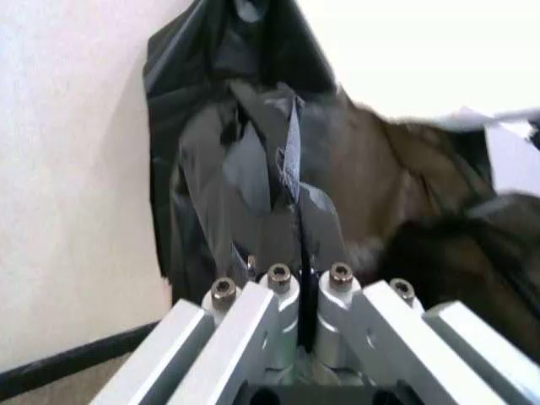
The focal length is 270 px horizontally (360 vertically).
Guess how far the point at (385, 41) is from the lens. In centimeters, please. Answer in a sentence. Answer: In camera coordinates, the point at (385, 41) has a depth of 49.5 cm.
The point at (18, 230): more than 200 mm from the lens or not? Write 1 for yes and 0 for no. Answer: 1
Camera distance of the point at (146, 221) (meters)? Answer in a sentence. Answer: Seen from the camera, the point at (146, 221) lies at a depth of 0.455 m.
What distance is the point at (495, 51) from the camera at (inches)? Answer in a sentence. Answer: The depth of the point at (495, 51) is 25.4 in.
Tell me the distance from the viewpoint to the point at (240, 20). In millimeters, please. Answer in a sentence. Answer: Looking through the camera, the point at (240, 20) is about 349 mm away.
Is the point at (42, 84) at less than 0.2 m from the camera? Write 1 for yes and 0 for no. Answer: 0
